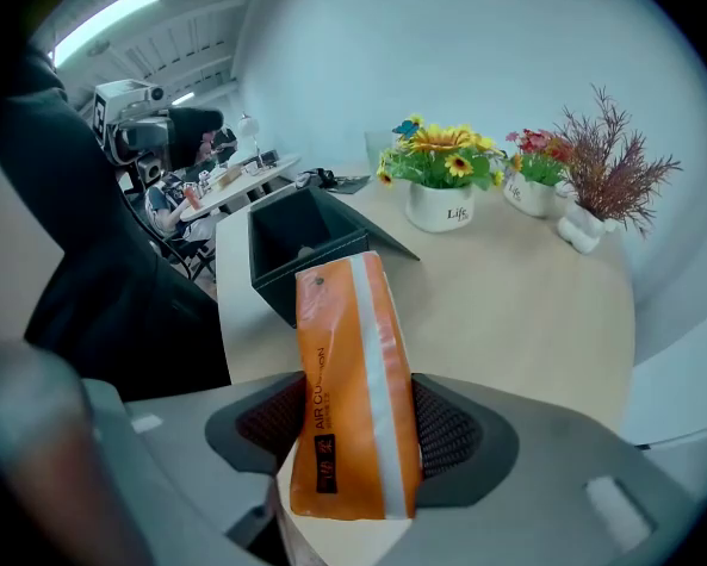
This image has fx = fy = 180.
Who is nearer to the camera, the spot at <296, 241> or the spot at <324, 198>?
the spot at <324, 198>
Camera-to-spot at <489, 280> range? Use cm.
approx. 21.2cm
Could you work out the distance between the spot at <296, 241> and the spot at <447, 135>? Use cm.
approx. 31.0cm
What's the distance from my viewpoint to the spot at <315, 421>? Use cm.
approx. 7.5cm
Report the depth value at the spot at <202, 256>. Use cm.
approx. 151.8cm
how far between the spot at <324, 198> and the spot at <202, 256>
Use cm.
approx. 194.0cm
distance the spot at <433, 205> and the spot at <315, 421>
Use cm.
approx. 30.6cm
